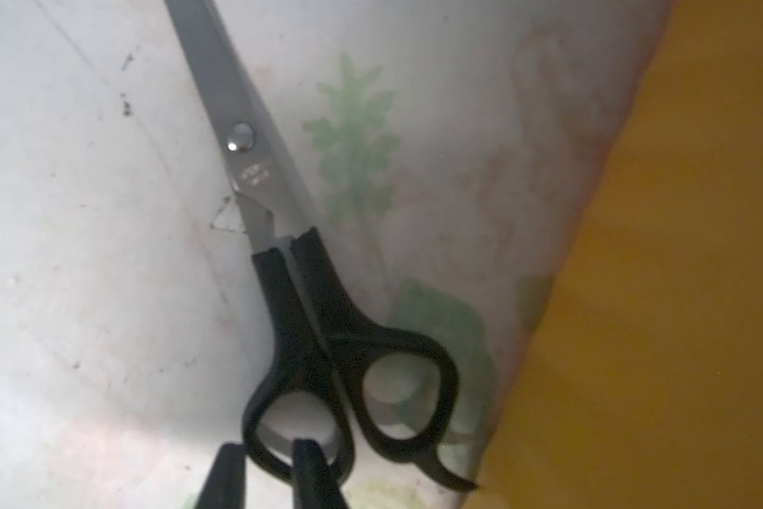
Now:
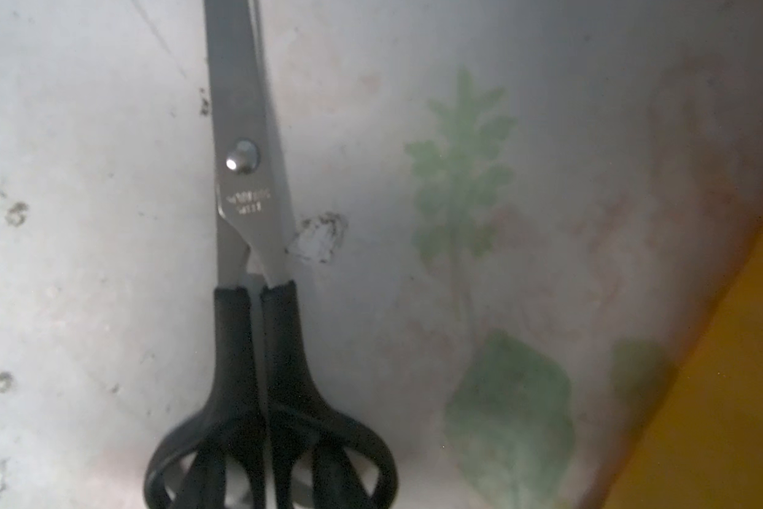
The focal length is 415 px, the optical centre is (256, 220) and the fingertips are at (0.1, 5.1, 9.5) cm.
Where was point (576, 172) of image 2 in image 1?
[456, 132]
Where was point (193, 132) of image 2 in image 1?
[119, 131]
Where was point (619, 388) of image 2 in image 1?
[527, 322]
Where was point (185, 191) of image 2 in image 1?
[118, 182]
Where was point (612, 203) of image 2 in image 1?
[493, 156]
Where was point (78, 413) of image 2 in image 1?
[47, 390]
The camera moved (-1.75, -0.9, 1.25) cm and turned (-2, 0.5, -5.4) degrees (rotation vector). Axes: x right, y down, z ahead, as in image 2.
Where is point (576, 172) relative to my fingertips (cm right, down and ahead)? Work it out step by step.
Match in image 1: (456, 132)
Lens distortion: small
Without the rotation = (456, 132) rotated by (2, -0.5, 5.4) degrees = (461, 136)
Shift in x = 461 - 576 = -115 px
Pixels from centre = 461 - 256 = 205 px
Depth = (focal length * move right - pixels from centre * move ahead) / shift = (415 * (-1.75) - 205 * 1.25) / (-115) = (-726.25 - 256.25) / (-115) = -982.5 / (-115) = 8.5 cm
Right of the camera = (x - centre x) * depth / focal length = (576 - 256) * 8.5 / 415 = 6.6 cm
Down from the camera = (y - centre y) * depth / focal length = (172 - 220) * 8.5 / 415 = -1.0 cm
From the fingertips = (right, down, depth) - fingertips = (6.6, -1.0, 8.5) - (0.1, 5.1, 9.5) = (6.5, -6.1, -1.0) cm
Between the fingers? no
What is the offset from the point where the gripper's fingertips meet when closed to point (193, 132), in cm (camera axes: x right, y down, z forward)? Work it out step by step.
Match in image 1: (119, 131)
Lens distortion: small
Without the rotation = (119, 131) rotated by (2, -0.5, 5.4) degrees = (124, 103)
Shift in x = 124 - 193 = -69 px
Pixels from centre = 124 - 256 = -132 px
Depth = (focal length * move right - pixels from centre * move ahead) / shift = (415 * (-1.75) - (-132) * 1.25) / (-69) = (-726.25 - (-165)) / (-69) = -561.25 / (-69) = 8.1 cm
Right of the camera = (x - centre x) * depth / focal length = (193 - 256) * 8.1 / 415 = -1.2 cm
Down from the camera = (y - centre y) * depth / focal length = (132 - 220) * 8.1 / 415 = -1.7 cm
From the fingertips = (right, down, depth) - fingertips = (-1.2, -1.7, 8.1) - (0.1, 5.1, 9.5) = (-1.3, -6.8, -1.4) cm
Between the fingers? no
